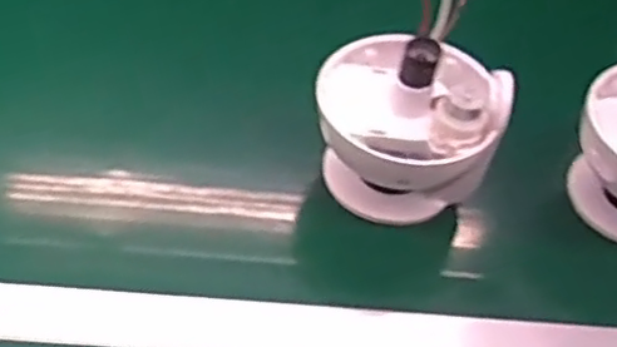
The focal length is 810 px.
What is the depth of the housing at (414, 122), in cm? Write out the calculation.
Endpoints: (314, 98), (514, 98)
Actual size ~ 13.3 cm
Size in pixels = 514 - 314 = 200 px
Distance from the camera = focal length * actual size / size in pixels = 810 * 13.3 / 200 = 53.9 cm
